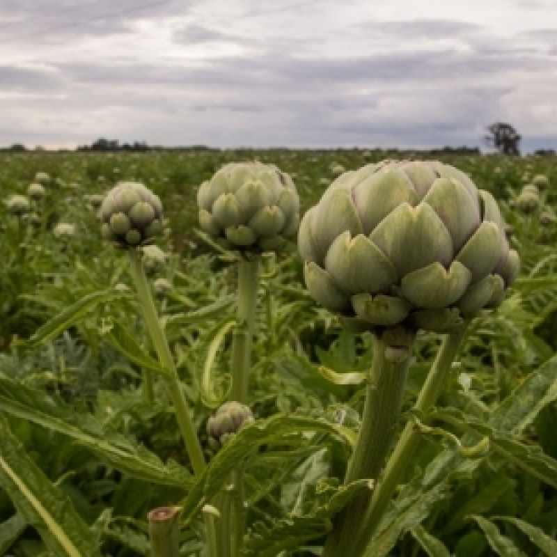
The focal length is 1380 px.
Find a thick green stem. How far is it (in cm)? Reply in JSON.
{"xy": [168, 365], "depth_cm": 101.1}
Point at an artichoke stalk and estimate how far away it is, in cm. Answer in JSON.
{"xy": [132, 234], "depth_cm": 112.5}
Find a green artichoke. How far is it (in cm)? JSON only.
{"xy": [406, 246], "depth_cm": 72.1}
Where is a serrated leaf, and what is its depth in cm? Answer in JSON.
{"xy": [248, 449], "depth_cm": 75.6}
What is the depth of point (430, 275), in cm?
72.3
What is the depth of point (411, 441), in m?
0.797
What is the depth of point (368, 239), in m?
0.722
